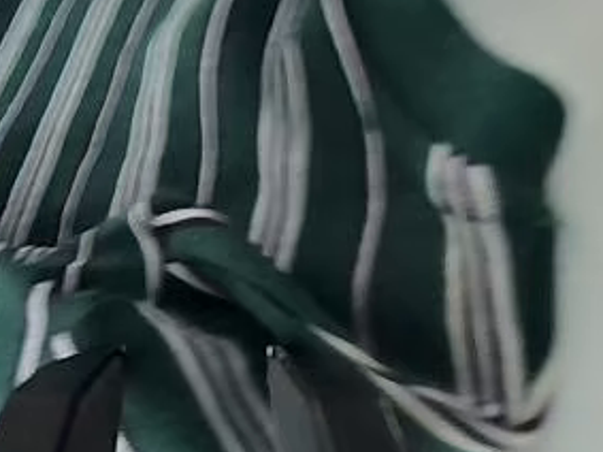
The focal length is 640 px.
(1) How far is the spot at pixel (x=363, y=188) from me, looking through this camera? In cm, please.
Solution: About 13.1 cm.
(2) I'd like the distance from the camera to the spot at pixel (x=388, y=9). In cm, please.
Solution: About 16.2 cm.
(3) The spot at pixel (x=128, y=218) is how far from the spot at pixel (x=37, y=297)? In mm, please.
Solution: About 24 mm.
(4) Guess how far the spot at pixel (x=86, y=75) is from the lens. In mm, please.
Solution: About 196 mm.
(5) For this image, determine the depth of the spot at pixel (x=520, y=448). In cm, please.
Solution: About 10.6 cm.
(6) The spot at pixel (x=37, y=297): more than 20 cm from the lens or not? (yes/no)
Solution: No.
